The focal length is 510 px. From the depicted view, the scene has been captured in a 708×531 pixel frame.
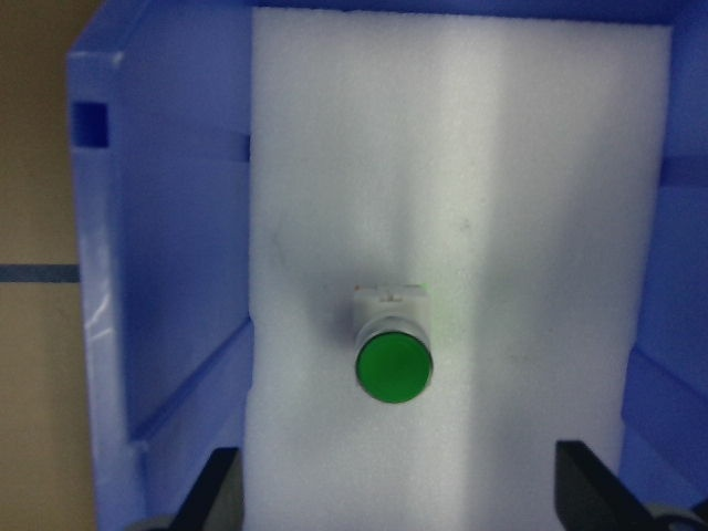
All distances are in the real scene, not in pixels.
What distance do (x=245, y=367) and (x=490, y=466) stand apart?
0.137 metres

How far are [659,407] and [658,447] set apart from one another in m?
0.018

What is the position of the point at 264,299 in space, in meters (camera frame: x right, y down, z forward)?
(-0.046, 0.017, 0.253)

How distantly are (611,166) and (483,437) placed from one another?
5.79 inches

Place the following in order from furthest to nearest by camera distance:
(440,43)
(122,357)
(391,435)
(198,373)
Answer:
(391,435) → (440,43) → (198,373) → (122,357)

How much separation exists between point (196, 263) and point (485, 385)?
155 millimetres

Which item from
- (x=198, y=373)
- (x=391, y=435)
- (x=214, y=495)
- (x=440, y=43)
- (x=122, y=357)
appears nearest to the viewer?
(x=214, y=495)

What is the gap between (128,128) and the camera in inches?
5.38

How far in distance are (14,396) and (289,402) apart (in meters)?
0.156

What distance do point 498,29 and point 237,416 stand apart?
0.724ft

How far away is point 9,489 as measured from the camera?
29.2cm

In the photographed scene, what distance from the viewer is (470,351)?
0.255 meters

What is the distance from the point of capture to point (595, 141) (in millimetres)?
235

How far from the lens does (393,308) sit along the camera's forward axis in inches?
9.36

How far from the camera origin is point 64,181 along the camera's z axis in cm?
25.9

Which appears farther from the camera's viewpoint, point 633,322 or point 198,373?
point 633,322

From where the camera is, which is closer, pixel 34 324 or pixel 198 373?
pixel 198 373

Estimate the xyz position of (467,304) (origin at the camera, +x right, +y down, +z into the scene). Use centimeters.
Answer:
(5.3, 2.0, 25.1)

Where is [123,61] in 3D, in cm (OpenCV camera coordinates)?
(-6.0, -5.2, 13.1)

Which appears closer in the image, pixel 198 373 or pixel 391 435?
pixel 198 373

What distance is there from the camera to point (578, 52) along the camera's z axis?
229mm

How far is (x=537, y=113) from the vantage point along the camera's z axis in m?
0.234

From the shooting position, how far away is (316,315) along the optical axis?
25.4cm
